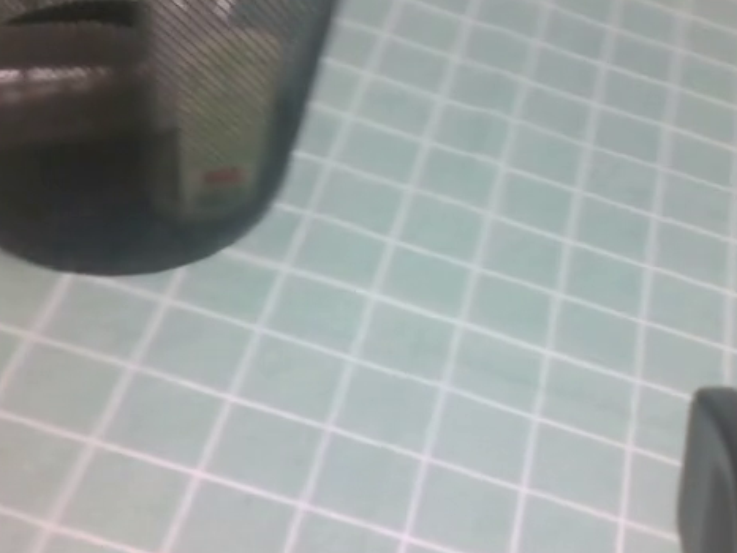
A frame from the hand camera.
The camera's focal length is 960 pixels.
Can you tell how far point 274,541 is from the camera?
(1) 41.4 cm (2) 66.7 cm
-> 1
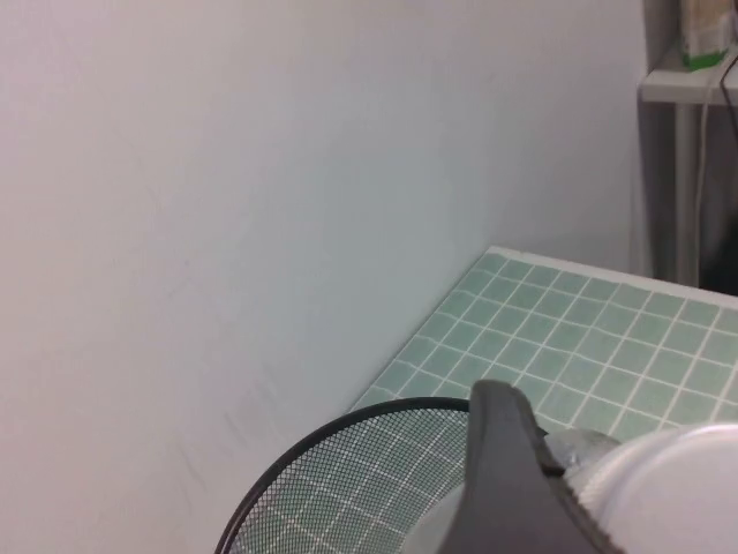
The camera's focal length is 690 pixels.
Can you tell how far point 325,260 is from the camera?
(1) 149.4 cm (2) 71.5 cm
-> 2
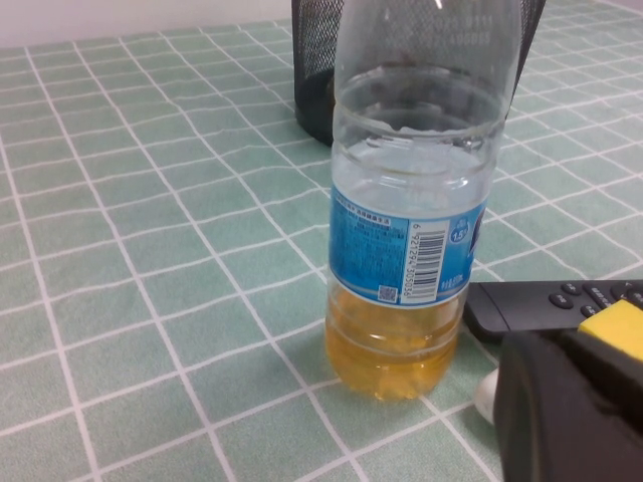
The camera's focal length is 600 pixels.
Can you tell how far point 213,157 is from the camera?
(1) 46.5 cm (2) 72.9 cm
-> 1
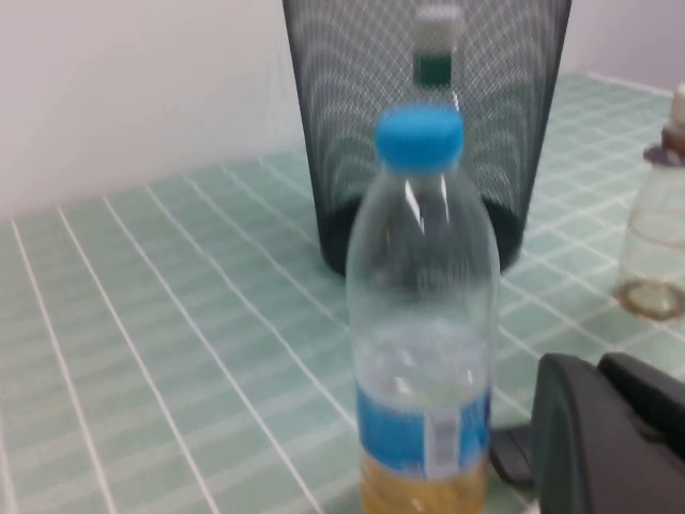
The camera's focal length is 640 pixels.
Can you tell how far point 96,231 is from the camera?
(1) 209.6 cm (2) 36.1 cm (3) 116.6 cm (4) 64.9 cm
-> 4
